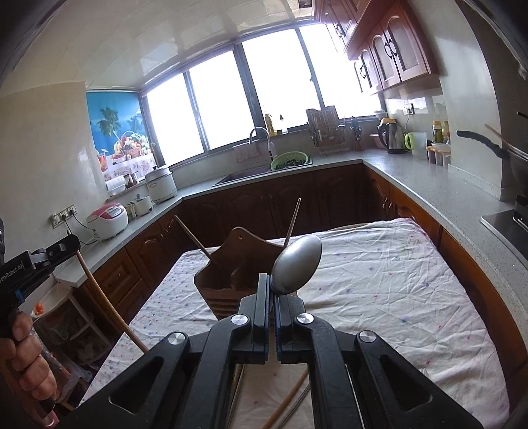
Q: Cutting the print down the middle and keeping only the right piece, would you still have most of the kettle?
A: Yes.
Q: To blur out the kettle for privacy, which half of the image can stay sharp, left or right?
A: Left.
